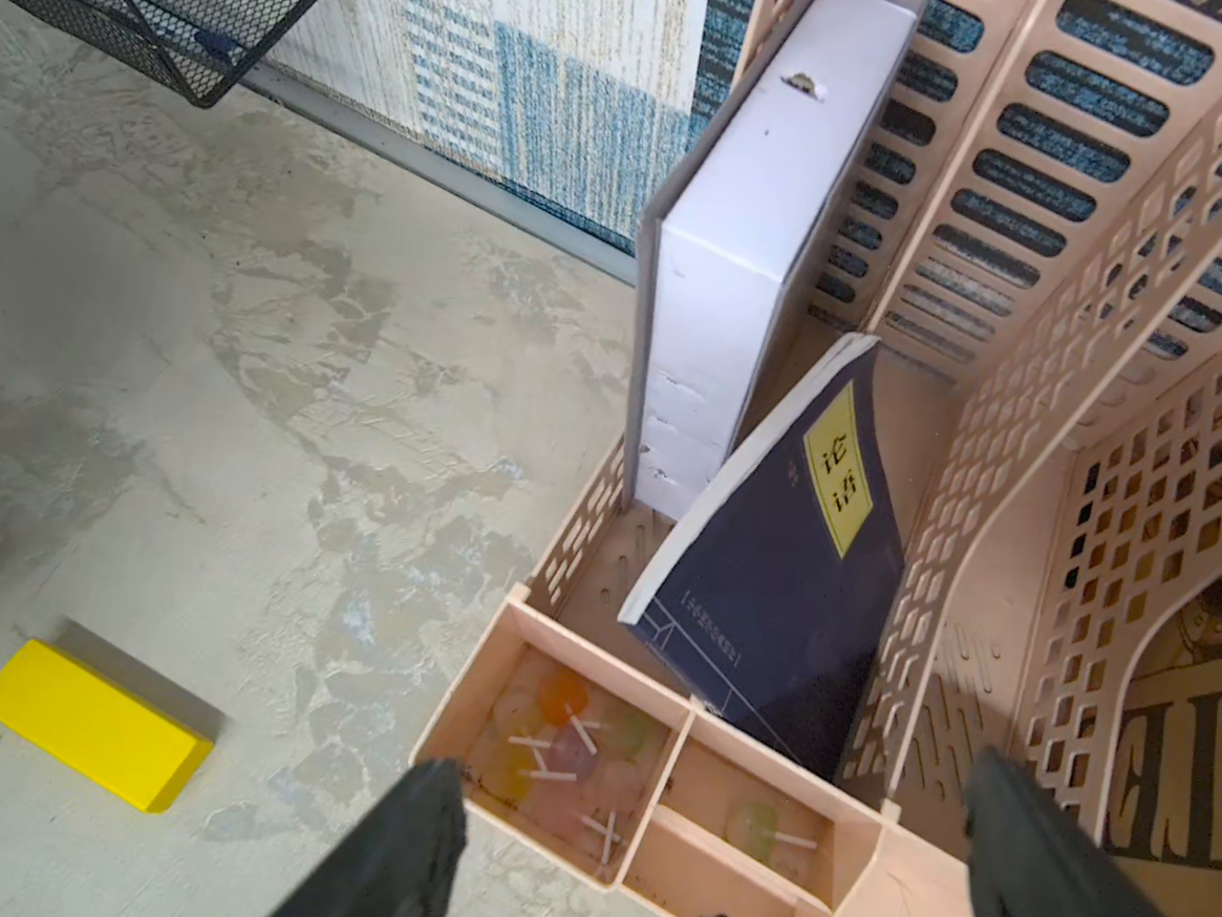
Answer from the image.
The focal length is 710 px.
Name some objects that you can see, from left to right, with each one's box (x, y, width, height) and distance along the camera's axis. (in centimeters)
- lollipop: [477, 743, 61, 62]; 32.1 cm
- lollipop: [491, 687, 52, 51]; 33.2 cm
- lollipop: [519, 781, 80, 69]; 31.9 cm
- lollipop: [537, 668, 55, 58]; 33.8 cm
- lollipop: [544, 725, 54, 56]; 32.8 cm
- lollipop: [598, 702, 55, 58]; 33.4 cm
- dark blue book: [619, 334, 285, 446]; 28.2 cm
- lollipop: [724, 803, 54, 60]; 31.8 cm

